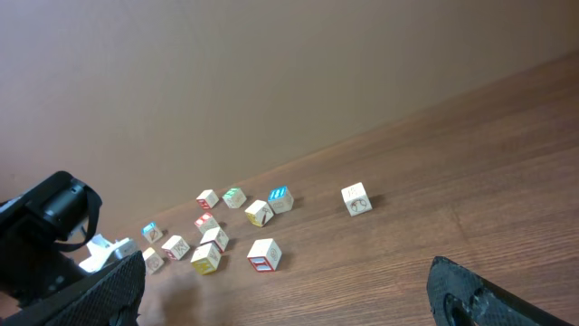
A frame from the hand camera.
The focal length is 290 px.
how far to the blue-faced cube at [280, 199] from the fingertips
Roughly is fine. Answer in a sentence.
From the fingertips, the distance to the blue-faced cube at [280, 199] comes to 0.38m.
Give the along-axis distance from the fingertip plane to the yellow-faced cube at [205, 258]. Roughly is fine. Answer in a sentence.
The remaining forward travel before the fingers are even with the yellow-faced cube at [205, 258] is 0.25m.
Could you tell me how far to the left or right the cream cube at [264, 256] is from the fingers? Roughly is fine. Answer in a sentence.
The side-to-side move that centers the gripper on the cream cube at [264, 256] is 0.03m left.
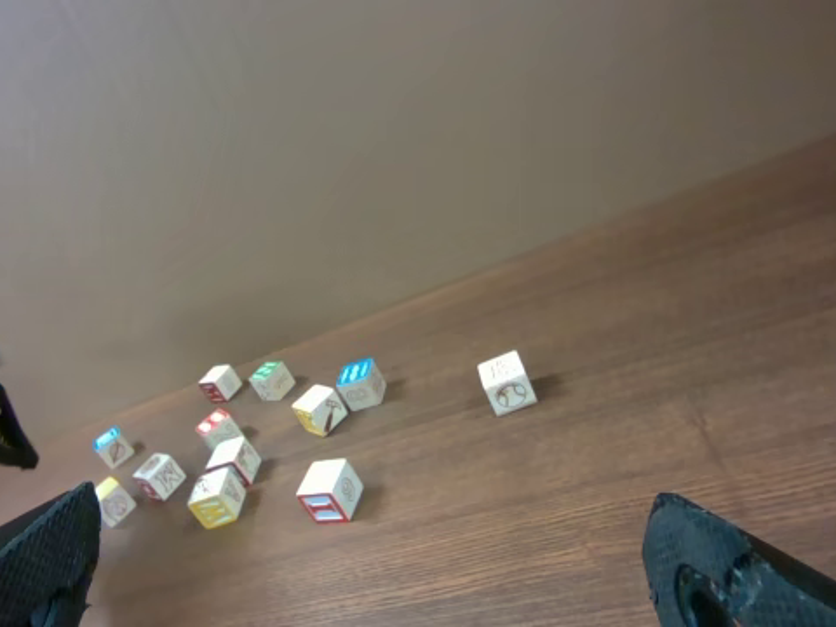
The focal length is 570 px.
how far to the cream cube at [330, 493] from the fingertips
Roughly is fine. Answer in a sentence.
From the fingertips, the distance to the cream cube at [330, 493] comes to 0.28m.
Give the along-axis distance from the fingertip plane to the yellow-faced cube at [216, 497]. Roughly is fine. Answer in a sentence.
The remaining forward travel before the fingers are even with the yellow-faced cube at [216, 497] is 0.25m.
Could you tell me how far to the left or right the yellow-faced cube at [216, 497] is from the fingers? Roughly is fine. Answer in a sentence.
The side-to-side move that centers the gripper on the yellow-faced cube at [216, 497] is 0.12m left.
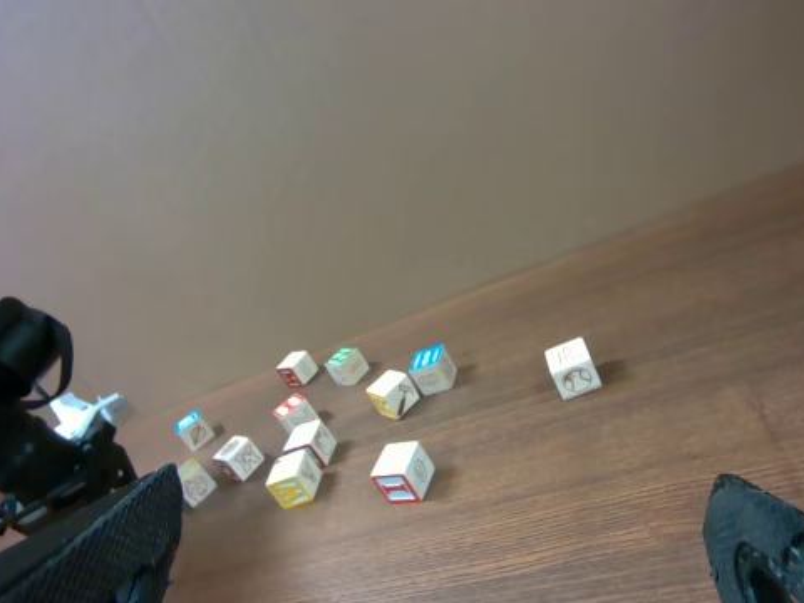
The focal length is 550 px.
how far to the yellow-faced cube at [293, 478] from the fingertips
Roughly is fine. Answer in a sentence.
From the fingertips, the distance to the yellow-faced cube at [293, 478] comes to 0.36m.
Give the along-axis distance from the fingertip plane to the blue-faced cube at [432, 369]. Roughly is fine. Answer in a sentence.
The remaining forward travel before the fingers are even with the blue-faced cube at [432, 369] is 0.33m.
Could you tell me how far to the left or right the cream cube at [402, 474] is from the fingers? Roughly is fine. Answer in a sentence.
The side-to-side move that centers the gripper on the cream cube at [402, 474] is 0.03m left.
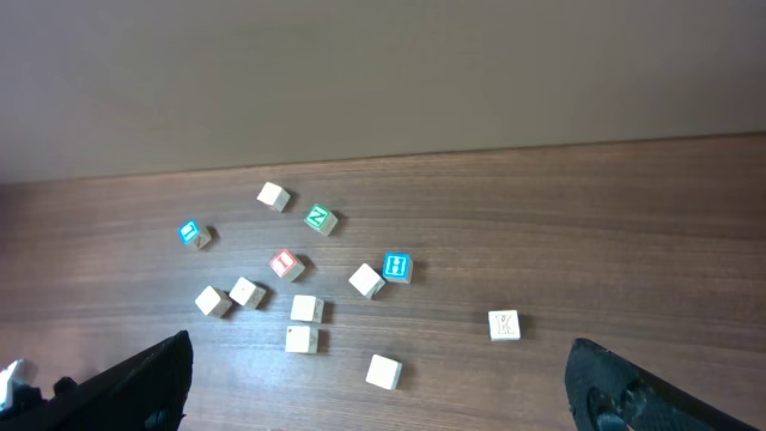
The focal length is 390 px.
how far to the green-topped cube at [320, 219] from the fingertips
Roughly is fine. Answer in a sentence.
From the fingertips, the distance to the green-topped cube at [320, 219] comes to 0.44m.
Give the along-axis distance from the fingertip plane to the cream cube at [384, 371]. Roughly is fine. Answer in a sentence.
The remaining forward travel before the fingers are even with the cream cube at [384, 371] is 0.25m.
